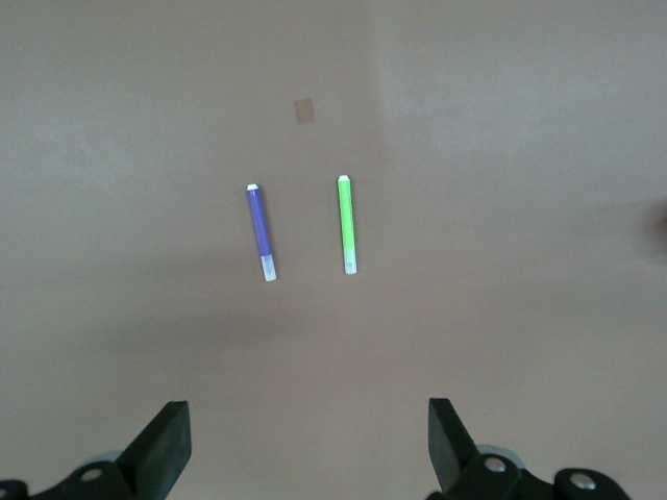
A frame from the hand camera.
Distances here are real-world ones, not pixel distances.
(1) how far apart point (332, 289) and point (610, 304)
Reply in plain English.
Solution: They're about 39.3 centimeters apart.
(2) Point (144, 18): more than 80 centimeters from the lens or not?
Solution: No
(3) Tell me the distance from the viewpoint to point (89, 427). Reply in plain English.
Solution: It's about 61.0 centimeters away.
